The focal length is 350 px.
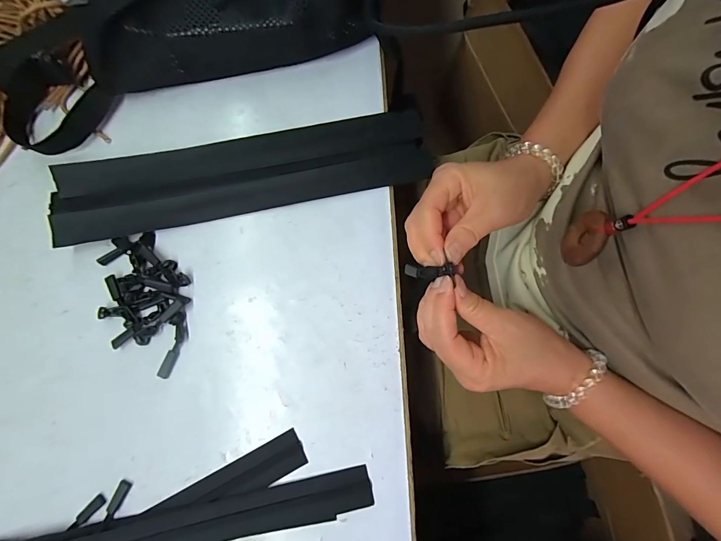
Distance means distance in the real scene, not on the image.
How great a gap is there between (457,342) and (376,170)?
179mm

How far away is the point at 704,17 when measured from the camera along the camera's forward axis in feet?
0.543

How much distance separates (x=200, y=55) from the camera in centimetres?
32.7

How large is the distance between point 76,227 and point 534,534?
95.8 cm

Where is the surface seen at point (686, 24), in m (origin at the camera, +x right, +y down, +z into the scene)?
(0.159, -0.120, 0.173)

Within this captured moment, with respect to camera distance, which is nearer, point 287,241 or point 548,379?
point 548,379

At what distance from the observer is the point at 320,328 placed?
31.2 centimetres

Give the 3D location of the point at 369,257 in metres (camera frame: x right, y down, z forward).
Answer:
(0.009, -0.013, 0.328)

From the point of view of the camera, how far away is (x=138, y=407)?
298 mm

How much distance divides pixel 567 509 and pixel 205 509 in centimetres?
81.6

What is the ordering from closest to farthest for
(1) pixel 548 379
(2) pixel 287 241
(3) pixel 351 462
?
(1) pixel 548 379 < (3) pixel 351 462 < (2) pixel 287 241

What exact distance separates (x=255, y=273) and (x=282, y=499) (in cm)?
19.1

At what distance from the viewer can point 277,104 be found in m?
0.353

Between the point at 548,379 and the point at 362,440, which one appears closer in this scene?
the point at 548,379

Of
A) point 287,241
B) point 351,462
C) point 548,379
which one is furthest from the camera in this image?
point 287,241

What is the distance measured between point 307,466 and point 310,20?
0.391 metres

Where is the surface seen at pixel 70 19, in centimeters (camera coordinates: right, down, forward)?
(-28.8, -24.9, 33.8)

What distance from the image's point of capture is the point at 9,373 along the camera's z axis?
30.3cm

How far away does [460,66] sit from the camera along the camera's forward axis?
1.030 meters

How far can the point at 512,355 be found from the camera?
0.843 ft

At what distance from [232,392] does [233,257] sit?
0.121 meters

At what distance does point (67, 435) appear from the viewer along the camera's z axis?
29.4 cm
